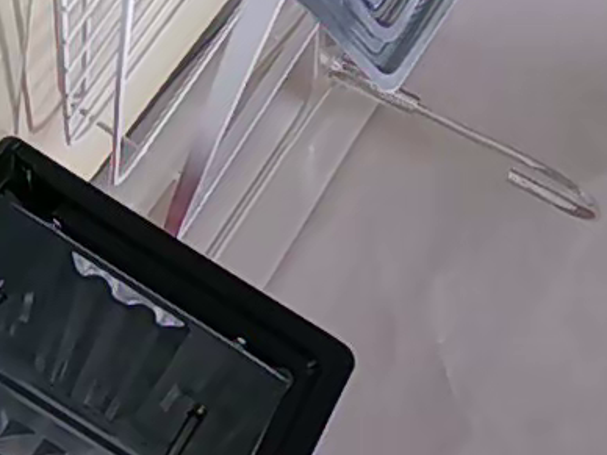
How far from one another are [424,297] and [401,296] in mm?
21

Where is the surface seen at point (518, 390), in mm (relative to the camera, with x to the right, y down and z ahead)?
(176, 134, 703)

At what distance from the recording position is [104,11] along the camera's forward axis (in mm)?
390

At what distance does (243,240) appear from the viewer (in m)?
0.718

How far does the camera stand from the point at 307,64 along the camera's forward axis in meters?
0.809

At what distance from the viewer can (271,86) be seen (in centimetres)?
78.6

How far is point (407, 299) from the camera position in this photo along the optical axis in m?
0.726

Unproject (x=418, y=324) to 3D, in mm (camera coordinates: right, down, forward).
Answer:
(95, 82, 717)

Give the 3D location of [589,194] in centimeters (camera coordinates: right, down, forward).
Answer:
(26.2, -2.9, 80.2)

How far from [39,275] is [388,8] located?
260 millimetres

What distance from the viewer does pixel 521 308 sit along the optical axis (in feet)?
2.427

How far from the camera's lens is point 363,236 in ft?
2.441

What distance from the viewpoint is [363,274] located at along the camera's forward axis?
2.385 ft

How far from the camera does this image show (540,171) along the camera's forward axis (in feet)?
2.641
